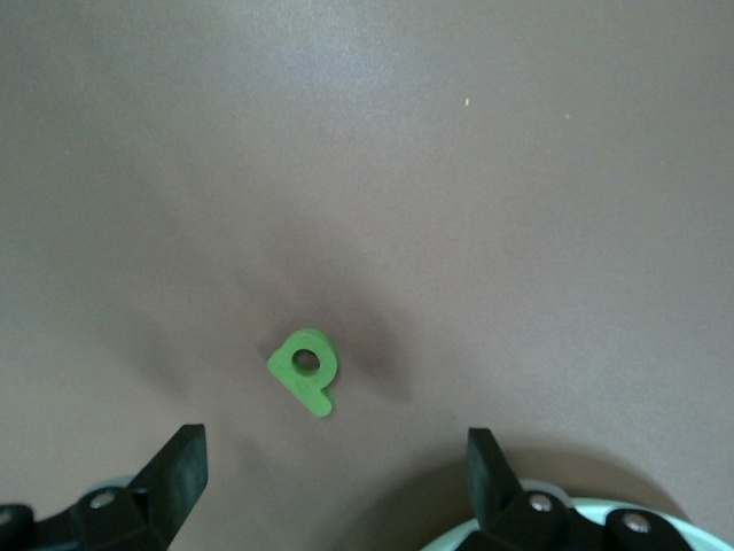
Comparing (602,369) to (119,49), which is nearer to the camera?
(119,49)

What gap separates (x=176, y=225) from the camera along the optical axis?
0.569 ft

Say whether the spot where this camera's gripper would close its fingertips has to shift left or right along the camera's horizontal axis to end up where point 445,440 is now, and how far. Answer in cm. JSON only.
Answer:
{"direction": "right", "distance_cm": 4.3}

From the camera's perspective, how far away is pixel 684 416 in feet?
0.62

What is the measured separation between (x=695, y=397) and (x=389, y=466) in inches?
5.30

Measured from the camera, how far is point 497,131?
0.567ft

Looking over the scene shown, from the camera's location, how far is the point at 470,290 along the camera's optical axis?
180 millimetres

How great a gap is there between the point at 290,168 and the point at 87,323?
0.10m

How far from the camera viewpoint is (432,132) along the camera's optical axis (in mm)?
172

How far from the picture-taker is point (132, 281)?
176 mm

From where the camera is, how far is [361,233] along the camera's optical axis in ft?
0.58

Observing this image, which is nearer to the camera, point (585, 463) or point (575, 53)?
point (575, 53)

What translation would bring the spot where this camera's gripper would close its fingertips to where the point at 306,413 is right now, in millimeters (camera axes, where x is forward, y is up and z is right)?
(21, 3, -15)

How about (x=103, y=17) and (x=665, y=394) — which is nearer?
(x=103, y=17)

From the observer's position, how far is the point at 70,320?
177 millimetres

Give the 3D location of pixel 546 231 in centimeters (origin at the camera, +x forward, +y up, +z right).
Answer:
(17.8, 1.9, 7.1)

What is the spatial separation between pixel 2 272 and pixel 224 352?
0.09 meters

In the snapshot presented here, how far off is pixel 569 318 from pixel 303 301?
109 millimetres

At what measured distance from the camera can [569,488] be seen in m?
0.19

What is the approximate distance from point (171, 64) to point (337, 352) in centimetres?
12.8

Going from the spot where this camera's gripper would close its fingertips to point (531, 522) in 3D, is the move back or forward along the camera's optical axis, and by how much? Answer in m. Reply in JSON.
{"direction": "back", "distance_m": 0.066}

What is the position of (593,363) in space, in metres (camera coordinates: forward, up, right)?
(0.185, -0.036, 0.094)

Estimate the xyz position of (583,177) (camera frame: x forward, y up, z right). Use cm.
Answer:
(17.6, 4.0, 8.5)

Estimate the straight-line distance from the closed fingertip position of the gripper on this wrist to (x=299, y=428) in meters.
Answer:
0.03

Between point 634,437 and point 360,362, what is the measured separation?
0.404 ft
